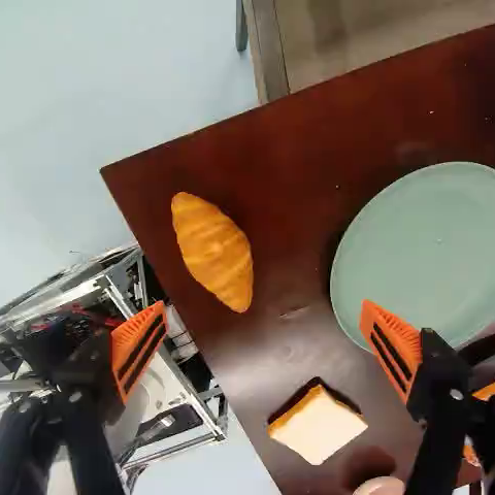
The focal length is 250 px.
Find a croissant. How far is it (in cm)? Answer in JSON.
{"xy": [216, 250], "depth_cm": 24.2}
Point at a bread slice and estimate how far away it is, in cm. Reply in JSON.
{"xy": [319, 425], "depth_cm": 37.1}
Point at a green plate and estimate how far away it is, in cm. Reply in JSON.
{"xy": [435, 250], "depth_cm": 30.5}
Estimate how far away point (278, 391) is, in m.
0.37
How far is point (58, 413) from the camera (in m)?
0.10
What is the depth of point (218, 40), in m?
0.83
